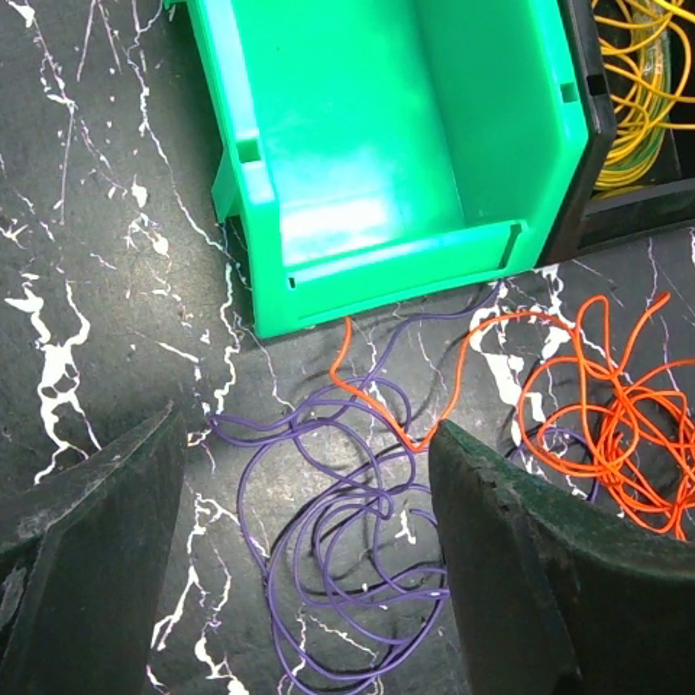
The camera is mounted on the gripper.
To come in line with the stationary gripper, must the green plastic bin located at (401, 122) move to the left? (yes/no)
Yes
Would the fingertips overshoot the level of the green plastic bin located at (401, 122) were the gripper moved 9.2 inches forward along its axis? (yes/no)
Yes
